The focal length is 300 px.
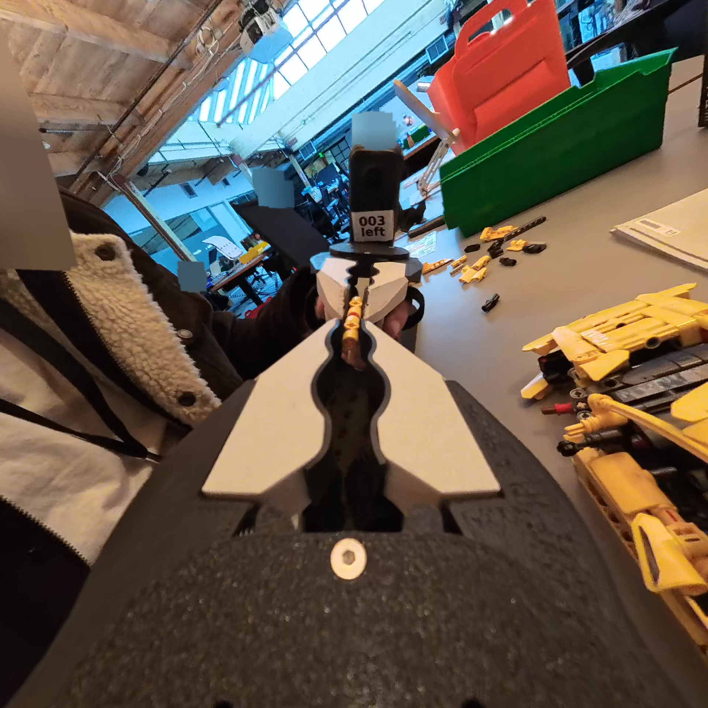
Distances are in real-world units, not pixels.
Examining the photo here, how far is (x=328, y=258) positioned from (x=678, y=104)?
2.207 feet

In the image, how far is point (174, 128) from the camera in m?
4.458

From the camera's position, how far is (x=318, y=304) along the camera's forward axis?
0.233 m

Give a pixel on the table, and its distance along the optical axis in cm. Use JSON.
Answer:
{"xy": [460, 344], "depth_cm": 30.4}

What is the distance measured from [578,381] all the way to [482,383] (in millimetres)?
78

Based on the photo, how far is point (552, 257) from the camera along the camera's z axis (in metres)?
0.336

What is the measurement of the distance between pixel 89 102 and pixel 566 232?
592.1 centimetres

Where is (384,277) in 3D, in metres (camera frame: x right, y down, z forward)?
(0.021, -0.052, 0.202)

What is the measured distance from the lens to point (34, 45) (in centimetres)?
285.3

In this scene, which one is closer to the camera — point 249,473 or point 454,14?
point 249,473

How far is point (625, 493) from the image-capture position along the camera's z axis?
0.377 feet

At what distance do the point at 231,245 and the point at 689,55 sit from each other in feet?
14.043

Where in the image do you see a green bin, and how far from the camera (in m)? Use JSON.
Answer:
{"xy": [555, 161], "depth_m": 0.426}

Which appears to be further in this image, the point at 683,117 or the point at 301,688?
the point at 683,117

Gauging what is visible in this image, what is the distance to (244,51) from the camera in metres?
3.659

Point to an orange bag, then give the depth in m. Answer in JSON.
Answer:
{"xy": [498, 68], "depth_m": 0.779}

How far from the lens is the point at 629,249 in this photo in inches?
11.00

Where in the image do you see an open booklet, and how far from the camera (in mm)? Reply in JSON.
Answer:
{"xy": [670, 233], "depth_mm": 257}

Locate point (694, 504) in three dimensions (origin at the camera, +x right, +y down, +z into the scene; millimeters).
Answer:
(126, 56, 110)

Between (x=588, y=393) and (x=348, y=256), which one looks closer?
(x=588, y=393)

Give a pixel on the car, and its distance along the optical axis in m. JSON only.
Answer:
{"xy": [632, 383], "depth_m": 0.141}

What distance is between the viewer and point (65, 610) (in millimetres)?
175
